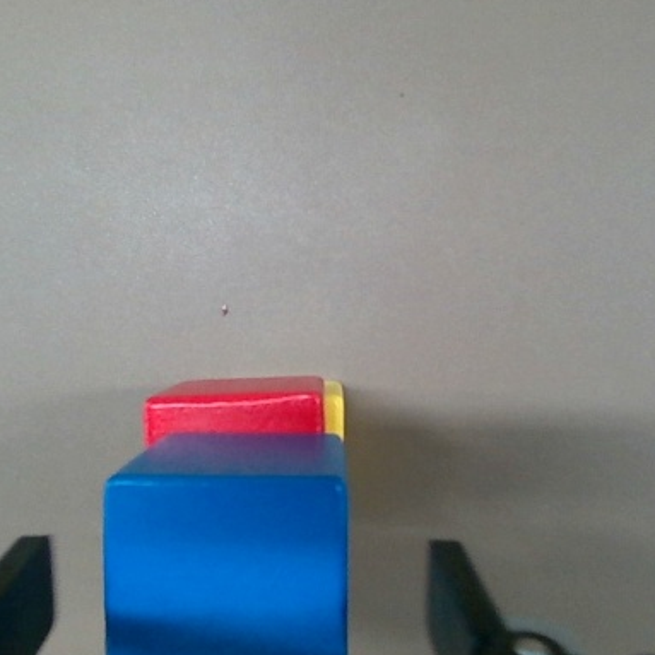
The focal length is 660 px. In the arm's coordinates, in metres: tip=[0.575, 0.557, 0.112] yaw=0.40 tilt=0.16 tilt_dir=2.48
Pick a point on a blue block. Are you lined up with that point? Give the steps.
Blue block: at (228, 573)
Spot straight below the gripper: (248, 559)
Offset right in the image: about 0.000 m
Offset up in the image: about 0.007 m, after correcting for the viewing angle (in raw pixels, the point is below the landing spot)
Image right, in the arm's axes = (cos(yaw), sin(yaw)) = (cos(0.40), sin(0.40)) = (0.921, 0.389)
Image up, in the arm's axes = (-sin(yaw), cos(yaw)) = (-0.389, 0.921)
Move = offset right * image right + offset up * image up = 0.000 * (0.921, 0.389) + 0.007 * (-0.389, 0.921) = (-0.003, 0.006) m
New position = tip + move = (0.575, 0.557) + (-0.003, 0.006) = (0.572, 0.563) m
Distance to move = sqrt((-0.003)^2 + 0.006^2) = 0.007 m
Lined up (within 0.02 m)? 0.007 < 0.02, so yes
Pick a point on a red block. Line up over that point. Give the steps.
Red block: at (231, 413)
Spot straight below the gripper: (248, 559)
Offset right in the image: about -0.008 m
Offset up in the image: about 0.034 m
Image right, in the arm's axes = (cos(yaw), sin(yaw)) = (cos(0.40), sin(0.40)) = (0.921, 0.389)
Image up, in the arm's axes = (-sin(yaw), cos(yaw)) = (-0.389, 0.921)
Move = offset right * image right + offset up * image up = -0.008 * (0.921, 0.389) + 0.034 * (-0.389, 0.921) = (-0.021, 0.028) m
New position = tip + move = (0.575, 0.557) + (-0.021, 0.028) = (0.554, 0.585) m
Distance to move = sqrt((-0.021)^2 + 0.028^2) = 0.035 m
Lined up before the move (within 0.02 m)? 0.035 >= 0.02, so no
